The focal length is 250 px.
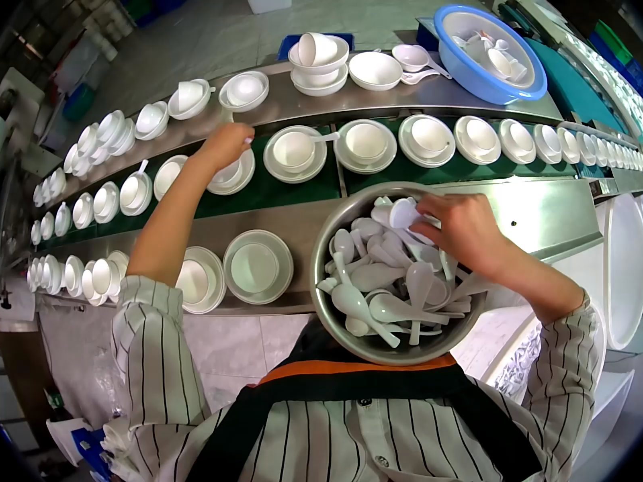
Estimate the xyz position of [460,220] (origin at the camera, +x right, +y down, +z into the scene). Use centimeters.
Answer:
(14.4, -2.0, 22.6)

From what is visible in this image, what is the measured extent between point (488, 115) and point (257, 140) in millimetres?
565

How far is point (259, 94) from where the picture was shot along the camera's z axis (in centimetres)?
43.9

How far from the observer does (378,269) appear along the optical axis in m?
0.330

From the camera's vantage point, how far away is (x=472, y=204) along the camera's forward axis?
0.225 metres

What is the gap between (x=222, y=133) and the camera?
0.346 meters

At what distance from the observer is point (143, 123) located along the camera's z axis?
439mm

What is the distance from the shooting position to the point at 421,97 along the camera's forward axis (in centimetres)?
47.4

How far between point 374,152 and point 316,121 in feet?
0.492

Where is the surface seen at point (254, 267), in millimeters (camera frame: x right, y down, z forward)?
(-115, 46, 411)

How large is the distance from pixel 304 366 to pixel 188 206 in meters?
0.248

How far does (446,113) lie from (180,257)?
0.600 meters

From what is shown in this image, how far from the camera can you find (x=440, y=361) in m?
0.269

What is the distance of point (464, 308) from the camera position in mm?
287

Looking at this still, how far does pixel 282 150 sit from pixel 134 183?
0.366 metres

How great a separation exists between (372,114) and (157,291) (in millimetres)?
528

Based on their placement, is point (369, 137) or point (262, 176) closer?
point (369, 137)

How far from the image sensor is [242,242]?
38.0 cm

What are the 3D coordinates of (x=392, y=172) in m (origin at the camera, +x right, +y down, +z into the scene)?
(0.141, -0.134, 0.464)
